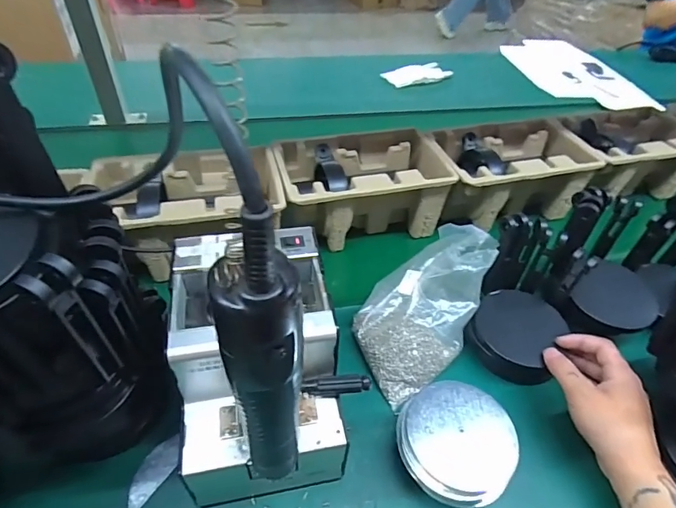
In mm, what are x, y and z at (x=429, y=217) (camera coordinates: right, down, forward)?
(128, -51, 604)

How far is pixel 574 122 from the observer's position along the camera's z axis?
2.310 ft

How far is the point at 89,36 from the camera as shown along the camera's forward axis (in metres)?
0.704

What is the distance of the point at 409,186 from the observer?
556 millimetres

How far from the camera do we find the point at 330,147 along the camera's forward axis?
2.000ft

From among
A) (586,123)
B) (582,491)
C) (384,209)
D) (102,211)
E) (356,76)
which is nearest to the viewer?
(102,211)

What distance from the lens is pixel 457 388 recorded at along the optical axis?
0.403m

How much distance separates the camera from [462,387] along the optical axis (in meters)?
0.405

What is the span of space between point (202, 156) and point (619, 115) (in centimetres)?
68.7

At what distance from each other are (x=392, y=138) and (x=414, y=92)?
1.421 feet

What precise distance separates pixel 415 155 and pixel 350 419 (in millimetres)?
395

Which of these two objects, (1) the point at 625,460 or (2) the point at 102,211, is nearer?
(2) the point at 102,211

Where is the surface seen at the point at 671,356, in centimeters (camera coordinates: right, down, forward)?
(30.8, 9.5, 39.7)

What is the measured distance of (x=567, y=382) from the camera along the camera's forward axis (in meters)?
0.399

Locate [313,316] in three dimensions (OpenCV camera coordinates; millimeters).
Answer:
(-19, 47, 328)

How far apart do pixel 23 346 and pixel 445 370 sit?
381 mm

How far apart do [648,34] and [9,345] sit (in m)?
1.916

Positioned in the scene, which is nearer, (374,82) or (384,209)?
(384,209)

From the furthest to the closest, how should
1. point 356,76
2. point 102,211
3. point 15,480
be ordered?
point 356,76, point 15,480, point 102,211

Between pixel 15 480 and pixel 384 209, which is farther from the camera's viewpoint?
pixel 384 209

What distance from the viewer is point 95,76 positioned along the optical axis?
2.413ft

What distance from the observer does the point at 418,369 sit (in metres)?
0.449

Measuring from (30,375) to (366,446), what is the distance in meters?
0.279
